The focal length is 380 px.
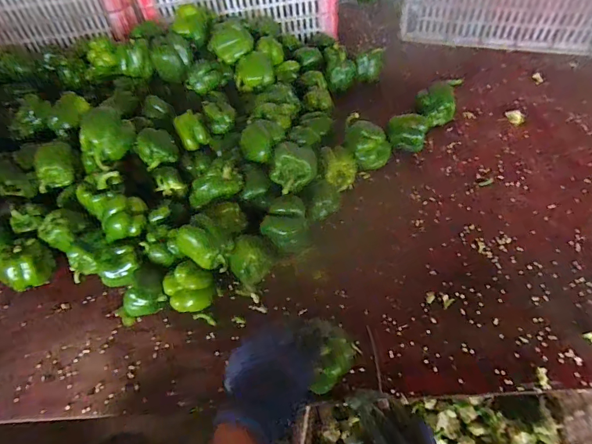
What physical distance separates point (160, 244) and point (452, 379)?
0.453 m

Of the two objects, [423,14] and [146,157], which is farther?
[423,14]

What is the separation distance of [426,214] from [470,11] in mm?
589

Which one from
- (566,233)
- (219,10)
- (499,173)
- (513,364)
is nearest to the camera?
(513,364)

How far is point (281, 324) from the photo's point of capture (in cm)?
54.6

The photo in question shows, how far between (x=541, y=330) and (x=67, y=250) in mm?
718

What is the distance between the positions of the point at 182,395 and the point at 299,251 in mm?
258

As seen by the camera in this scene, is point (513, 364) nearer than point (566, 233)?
Yes

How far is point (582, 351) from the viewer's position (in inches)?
19.99

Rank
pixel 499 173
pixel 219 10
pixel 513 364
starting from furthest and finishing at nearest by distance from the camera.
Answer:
pixel 219 10 → pixel 499 173 → pixel 513 364

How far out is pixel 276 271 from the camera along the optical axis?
1.920ft

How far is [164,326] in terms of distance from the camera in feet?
1.822

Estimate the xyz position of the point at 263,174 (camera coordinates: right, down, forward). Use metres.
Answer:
(-0.056, -0.079, 0.631)

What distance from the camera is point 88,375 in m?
0.517

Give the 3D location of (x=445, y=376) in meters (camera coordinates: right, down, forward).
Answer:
(0.192, 0.201, 0.497)

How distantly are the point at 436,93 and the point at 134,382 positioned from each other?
2.434ft

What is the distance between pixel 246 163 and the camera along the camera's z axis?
0.636 m

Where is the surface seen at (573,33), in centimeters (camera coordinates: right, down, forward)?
(64.0, -43.5, 90.0)

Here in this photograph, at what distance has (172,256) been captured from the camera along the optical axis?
1.892 ft

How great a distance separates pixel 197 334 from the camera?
1.793 ft

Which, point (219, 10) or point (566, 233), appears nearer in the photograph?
point (566, 233)

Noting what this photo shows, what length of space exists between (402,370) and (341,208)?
0.289m

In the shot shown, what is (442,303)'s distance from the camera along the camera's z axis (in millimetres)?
558
